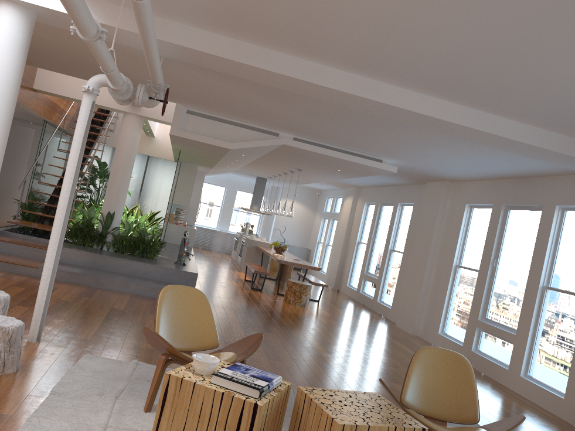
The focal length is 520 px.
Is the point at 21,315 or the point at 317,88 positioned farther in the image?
the point at 21,315

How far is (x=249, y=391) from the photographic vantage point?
2.62 m

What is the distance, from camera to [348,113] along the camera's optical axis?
5.58 m

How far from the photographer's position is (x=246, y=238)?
1315cm

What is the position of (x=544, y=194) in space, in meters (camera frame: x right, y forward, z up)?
(3.27, 6.58, 0.27)

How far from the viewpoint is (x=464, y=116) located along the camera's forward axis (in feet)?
15.5

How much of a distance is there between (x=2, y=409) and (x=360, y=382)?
3.31 metres

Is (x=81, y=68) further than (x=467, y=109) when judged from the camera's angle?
Yes

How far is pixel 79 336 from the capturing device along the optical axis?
186 inches

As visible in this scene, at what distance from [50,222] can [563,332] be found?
7.65 meters

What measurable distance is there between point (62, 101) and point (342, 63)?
7.21 m

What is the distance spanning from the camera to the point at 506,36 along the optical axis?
123 inches

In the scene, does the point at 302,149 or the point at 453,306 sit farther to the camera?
the point at 453,306

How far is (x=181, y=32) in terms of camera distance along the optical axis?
420cm

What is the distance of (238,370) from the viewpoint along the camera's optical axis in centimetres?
284

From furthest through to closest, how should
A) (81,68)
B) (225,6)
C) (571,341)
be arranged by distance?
(81,68) → (571,341) → (225,6)

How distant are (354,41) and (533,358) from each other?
4.62m

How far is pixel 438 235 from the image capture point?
351 inches

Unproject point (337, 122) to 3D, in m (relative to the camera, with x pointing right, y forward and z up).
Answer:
(0.60, 6.17, 1.10)

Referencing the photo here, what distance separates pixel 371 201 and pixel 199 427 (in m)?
10.3

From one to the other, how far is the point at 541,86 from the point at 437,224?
5273 millimetres

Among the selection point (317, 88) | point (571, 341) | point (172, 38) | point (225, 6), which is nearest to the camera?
point (225, 6)

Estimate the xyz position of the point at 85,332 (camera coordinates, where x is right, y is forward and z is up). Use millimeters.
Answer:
(-1894, 4892, -1096)
